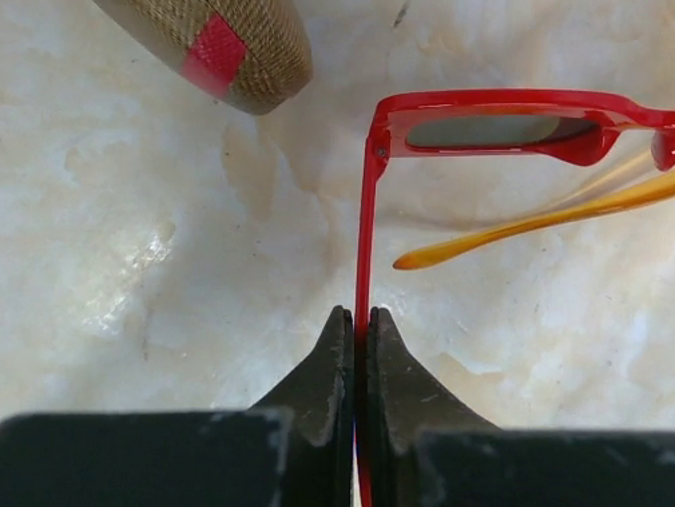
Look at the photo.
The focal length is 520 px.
<question>Estimate how far from the lens the brown oblong case seen at (x=182, y=7) is.</question>
<answer>92 millimeters.</answer>
<question>Between the red sunglasses seen at (x=567, y=122) and the spot at pixel (x=334, y=174), which is nearer the lens?</question>
<answer>The red sunglasses seen at (x=567, y=122).</answer>
<question>What distance separates the orange-amber sunglasses seen at (x=555, y=220) from the camera?</question>
<answer>186 millimeters.</answer>
<question>What's the range from the camera to the spot at pixel (x=570, y=129)?</question>
<answer>133 millimeters.</answer>
<question>farther from camera: the spot at pixel (x=648, y=95) or the spot at pixel (x=0, y=265)?</question>
<answer>The spot at pixel (x=648, y=95).</answer>
